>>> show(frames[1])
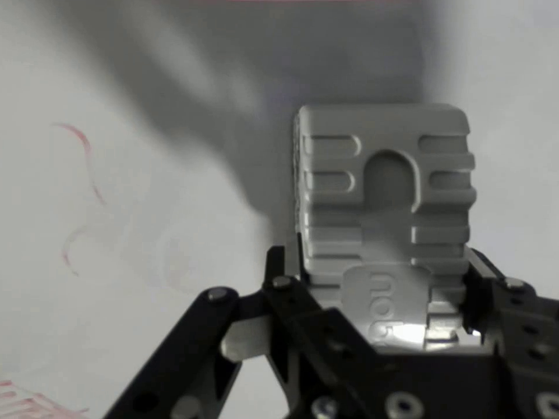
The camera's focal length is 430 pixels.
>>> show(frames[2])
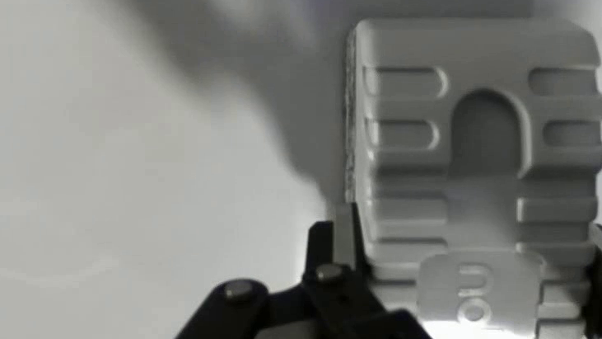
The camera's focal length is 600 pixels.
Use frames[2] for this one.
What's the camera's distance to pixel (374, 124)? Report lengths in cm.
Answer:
13.1cm
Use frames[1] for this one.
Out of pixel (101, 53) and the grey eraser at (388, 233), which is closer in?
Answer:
The grey eraser at (388, 233)
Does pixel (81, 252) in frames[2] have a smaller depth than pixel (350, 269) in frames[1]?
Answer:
No
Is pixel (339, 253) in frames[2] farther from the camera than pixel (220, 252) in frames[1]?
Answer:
No
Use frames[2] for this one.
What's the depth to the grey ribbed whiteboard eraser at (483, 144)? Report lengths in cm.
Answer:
13.2cm
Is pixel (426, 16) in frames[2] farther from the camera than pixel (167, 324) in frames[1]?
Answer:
No
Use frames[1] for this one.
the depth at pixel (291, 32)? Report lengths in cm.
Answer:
15.8cm
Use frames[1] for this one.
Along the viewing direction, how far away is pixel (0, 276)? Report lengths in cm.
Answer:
20.0cm
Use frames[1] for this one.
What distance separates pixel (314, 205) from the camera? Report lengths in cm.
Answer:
13.4cm
